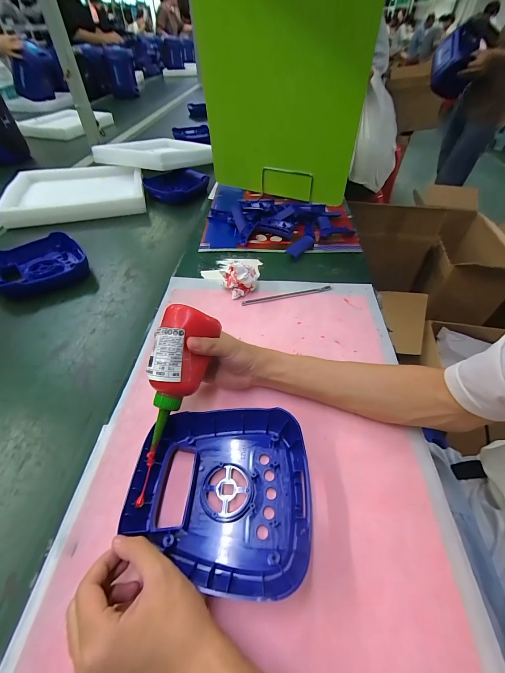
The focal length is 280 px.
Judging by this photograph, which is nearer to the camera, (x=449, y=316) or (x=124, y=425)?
(x=124, y=425)

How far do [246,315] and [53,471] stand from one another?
1.136ft

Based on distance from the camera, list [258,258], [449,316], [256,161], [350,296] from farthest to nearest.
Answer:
[449,316]
[256,161]
[258,258]
[350,296]

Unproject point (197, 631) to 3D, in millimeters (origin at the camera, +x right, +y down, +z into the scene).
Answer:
(-39, 210, 202)

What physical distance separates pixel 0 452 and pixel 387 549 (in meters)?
0.461

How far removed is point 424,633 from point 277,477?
0.170 m

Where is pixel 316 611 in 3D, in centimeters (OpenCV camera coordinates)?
(5.8, 24.7, 25.5)

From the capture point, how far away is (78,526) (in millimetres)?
292

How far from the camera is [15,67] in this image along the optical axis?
1.523 metres

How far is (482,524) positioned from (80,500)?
498 millimetres

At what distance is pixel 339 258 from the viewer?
2.114ft

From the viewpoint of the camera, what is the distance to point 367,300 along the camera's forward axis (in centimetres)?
53.4

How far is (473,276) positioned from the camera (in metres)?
1.065

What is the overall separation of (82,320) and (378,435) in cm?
51.6

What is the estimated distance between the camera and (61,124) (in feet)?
3.939

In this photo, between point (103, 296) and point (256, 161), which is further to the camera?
point (256, 161)

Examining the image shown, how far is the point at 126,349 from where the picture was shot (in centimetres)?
47.0

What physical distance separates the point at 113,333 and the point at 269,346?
0.887 feet

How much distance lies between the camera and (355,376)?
0.362 metres

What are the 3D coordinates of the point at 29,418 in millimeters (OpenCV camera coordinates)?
(-307, 113, 390)

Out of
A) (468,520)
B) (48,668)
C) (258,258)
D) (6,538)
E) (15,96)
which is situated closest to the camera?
(48,668)

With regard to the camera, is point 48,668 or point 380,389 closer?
point 48,668

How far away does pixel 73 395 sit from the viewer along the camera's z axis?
0.414 meters
